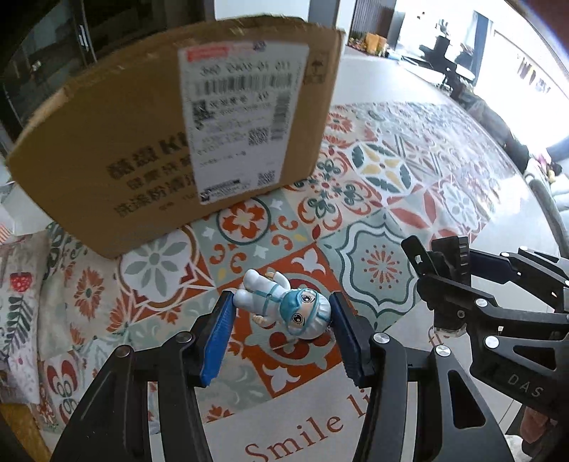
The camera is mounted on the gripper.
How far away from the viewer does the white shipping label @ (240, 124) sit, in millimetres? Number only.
126
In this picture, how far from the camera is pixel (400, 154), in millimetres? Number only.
262
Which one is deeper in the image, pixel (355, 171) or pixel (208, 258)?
pixel (355, 171)
